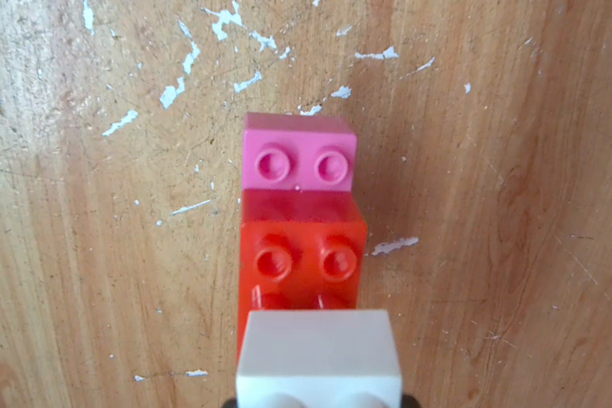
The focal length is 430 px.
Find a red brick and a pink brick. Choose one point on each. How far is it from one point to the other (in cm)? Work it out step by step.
Red brick: pixel (303, 260), depth: about 10.9 cm
Pink brick: pixel (297, 152), depth: about 11.9 cm
Difference in the image plane: about 2.6 cm
Depth difference = 11.9 - 10.9 = 1.0 cm
Total distance = sqrt(difference in the image plane^2 + depth difference^2) = sqrt(2.6^2 + 1.0^2) = 2.8 cm
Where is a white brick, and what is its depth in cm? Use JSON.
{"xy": [321, 367], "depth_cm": 8.5}
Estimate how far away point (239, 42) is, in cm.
19.8
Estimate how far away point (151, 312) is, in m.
0.242
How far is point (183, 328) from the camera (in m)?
0.249
